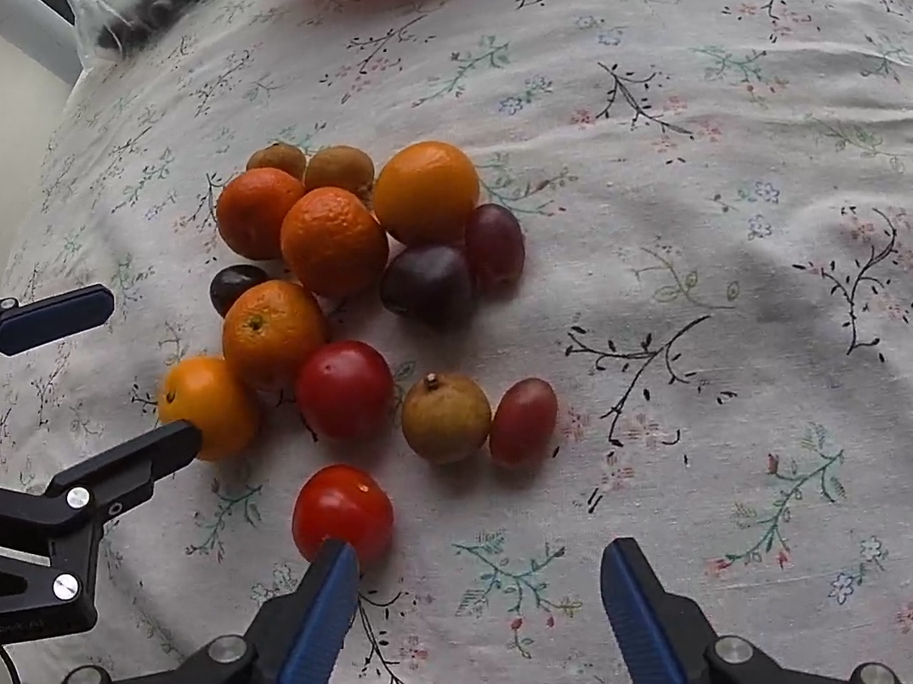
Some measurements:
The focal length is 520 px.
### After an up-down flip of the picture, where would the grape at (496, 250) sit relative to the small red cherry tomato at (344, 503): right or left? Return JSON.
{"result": "right"}

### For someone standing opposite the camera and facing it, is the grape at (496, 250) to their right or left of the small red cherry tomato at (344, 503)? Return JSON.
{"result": "left"}

